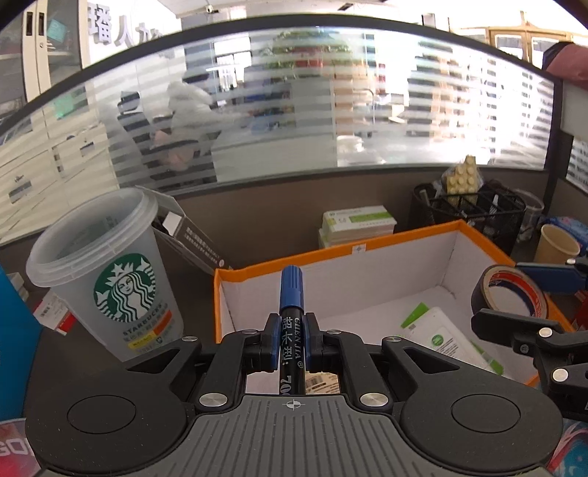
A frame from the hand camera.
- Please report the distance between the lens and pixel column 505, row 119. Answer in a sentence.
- Looking through the camera, pixel column 505, row 119 is about 336 mm away.
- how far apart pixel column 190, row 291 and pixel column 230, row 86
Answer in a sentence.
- Pixel column 190, row 291 and pixel column 230, row 86 sit about 287 mm from each other.
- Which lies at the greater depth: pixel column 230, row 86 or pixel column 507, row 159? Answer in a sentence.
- Looking at pixel column 230, row 86 and pixel column 507, row 159, the one further back is pixel column 507, row 159.
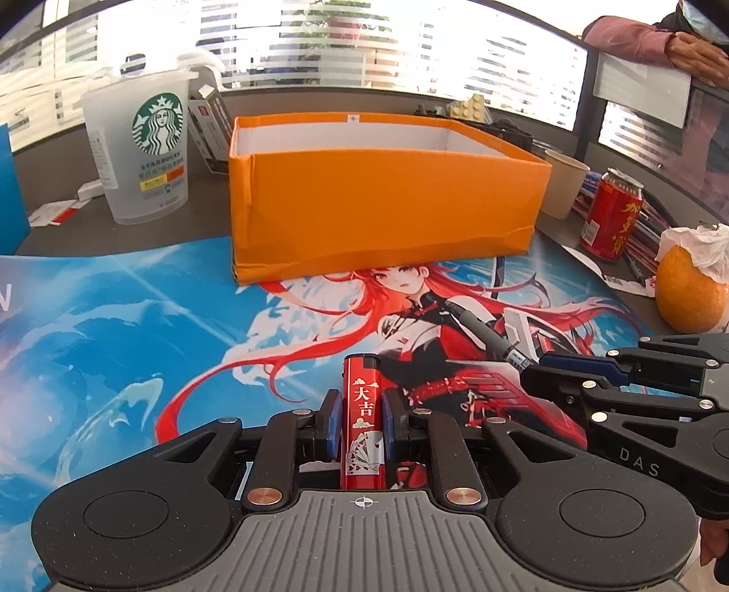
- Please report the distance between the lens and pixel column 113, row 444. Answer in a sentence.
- Looking through the camera, pixel column 113, row 444 is about 141 mm away.
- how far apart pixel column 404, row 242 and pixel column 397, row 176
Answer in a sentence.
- Pixel column 404, row 242 and pixel column 397, row 176 sit about 59 mm from each other.
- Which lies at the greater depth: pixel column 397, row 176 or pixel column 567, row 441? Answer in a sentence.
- Looking at pixel column 397, row 176 and pixel column 567, row 441, the one further back is pixel column 397, row 176.
